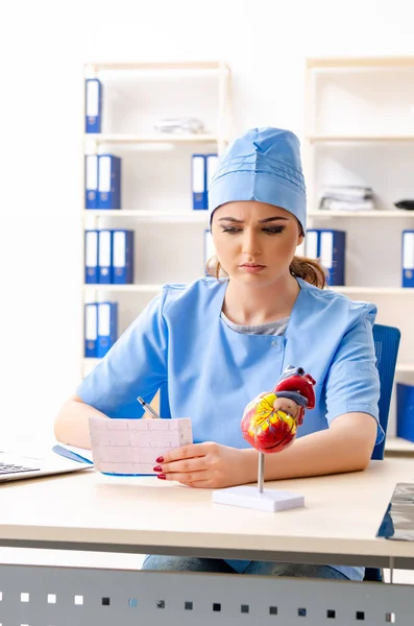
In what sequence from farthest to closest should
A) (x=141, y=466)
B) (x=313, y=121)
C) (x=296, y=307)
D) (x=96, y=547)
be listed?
1. (x=313, y=121)
2. (x=296, y=307)
3. (x=141, y=466)
4. (x=96, y=547)

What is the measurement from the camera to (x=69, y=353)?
4.77m

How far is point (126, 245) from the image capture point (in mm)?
4457

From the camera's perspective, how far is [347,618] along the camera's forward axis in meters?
1.11

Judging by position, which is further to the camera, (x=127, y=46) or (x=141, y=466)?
(x=127, y=46)

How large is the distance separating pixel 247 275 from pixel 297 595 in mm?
692

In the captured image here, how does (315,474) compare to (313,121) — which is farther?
(313,121)

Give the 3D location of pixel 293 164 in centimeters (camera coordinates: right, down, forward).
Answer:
(16, -28, 172)

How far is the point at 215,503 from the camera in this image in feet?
4.09

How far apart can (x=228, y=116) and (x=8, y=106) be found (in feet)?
3.85

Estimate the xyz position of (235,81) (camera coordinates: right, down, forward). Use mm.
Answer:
(143, -1174, 4605)

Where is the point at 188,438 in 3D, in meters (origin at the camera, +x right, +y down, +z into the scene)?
(-0.03, 0.19, 1.36)

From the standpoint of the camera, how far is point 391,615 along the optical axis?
43.8 inches

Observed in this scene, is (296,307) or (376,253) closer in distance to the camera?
(296,307)

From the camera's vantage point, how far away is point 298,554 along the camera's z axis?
106cm

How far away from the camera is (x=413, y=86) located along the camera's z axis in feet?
14.8

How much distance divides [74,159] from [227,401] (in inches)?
130

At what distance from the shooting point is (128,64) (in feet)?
14.7

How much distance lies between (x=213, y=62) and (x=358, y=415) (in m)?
3.19

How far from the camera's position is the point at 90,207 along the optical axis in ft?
14.7

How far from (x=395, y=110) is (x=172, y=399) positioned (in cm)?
318

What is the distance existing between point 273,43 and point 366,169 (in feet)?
2.62

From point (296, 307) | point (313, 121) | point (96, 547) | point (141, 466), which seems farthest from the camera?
point (313, 121)
